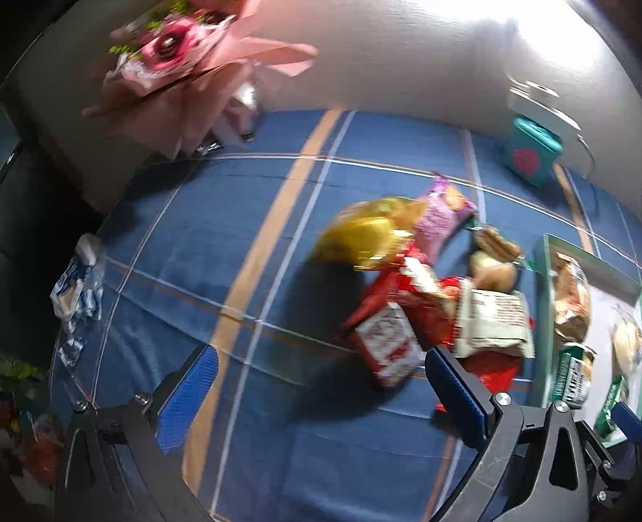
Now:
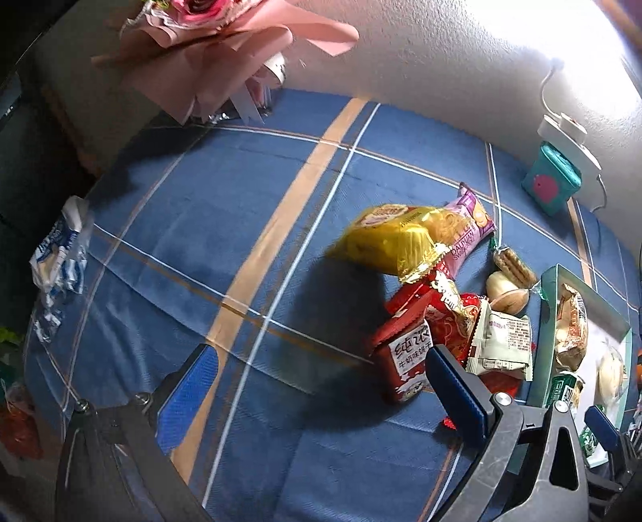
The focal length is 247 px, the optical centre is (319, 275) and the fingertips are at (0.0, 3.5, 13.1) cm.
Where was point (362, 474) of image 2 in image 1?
[361, 463]
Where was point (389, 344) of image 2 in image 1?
[356, 328]
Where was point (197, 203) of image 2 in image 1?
[194, 229]
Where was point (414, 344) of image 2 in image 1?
[387, 328]
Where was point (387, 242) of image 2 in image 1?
[349, 237]
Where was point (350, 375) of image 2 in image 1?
[338, 366]
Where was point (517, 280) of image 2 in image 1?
[499, 256]
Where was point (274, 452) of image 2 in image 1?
[274, 447]
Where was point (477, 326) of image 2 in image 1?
[459, 306]
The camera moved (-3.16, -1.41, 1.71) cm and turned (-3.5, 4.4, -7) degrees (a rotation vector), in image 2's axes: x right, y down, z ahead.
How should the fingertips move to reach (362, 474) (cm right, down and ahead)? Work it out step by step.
In image 1: (361, 463)
Lens distortion: too large to triangulate
Estimated depth ≈ 14.9 cm
Right of the camera ≈ 3.4 cm
Down from the camera ≈ 15.9 cm
From the fingertips = (right, down, depth) - fingertips = (3.4, 15.9, 14.9) - (0.0, 3.5, 13.1) = (3.4, 12.4, 1.8) cm
Would the fingertips close on that exact spot? no
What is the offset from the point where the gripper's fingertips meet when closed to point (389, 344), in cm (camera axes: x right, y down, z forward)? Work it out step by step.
In image 1: (356, 328)
Lens distortion: small
Corrected for the turn = (356, 328) rotated by (3.5, -4.4, 7) degrees = (331, 315)
Shift in x = 331 - 389 = -58 px
Pixels from centre = 331 - 319 = 12 px
Depth = (focal length * move right - pixels from centre * move ahead) / shift = (247 * (-3.16) - 12 * 1.71) / (-58) = (-780.52 - 20.52) / (-58) = -801.04 / (-58) = 13.8 cm
Right of the camera ≈ 4.1 cm
Down from the camera ≈ 4.0 cm
From the fingertips = (right, down, depth) - fingertips = (4.1, 4.0, 13.8) - (0.0, 3.5, 13.1) = (4.1, 0.5, 0.7) cm
Would the fingertips close on that exact spot? maybe
